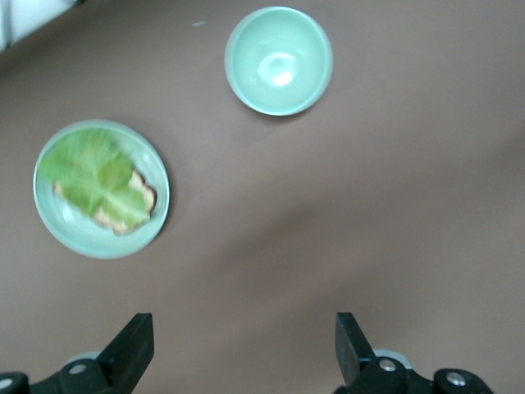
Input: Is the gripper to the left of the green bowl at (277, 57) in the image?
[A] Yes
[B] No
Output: [A]
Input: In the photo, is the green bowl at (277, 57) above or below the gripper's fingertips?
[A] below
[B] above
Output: [B]
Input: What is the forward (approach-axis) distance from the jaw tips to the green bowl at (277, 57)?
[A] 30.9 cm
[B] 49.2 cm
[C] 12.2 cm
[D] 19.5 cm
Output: [A]
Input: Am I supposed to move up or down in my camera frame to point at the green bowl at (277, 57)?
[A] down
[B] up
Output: [B]
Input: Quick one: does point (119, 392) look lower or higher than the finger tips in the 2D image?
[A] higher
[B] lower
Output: [B]
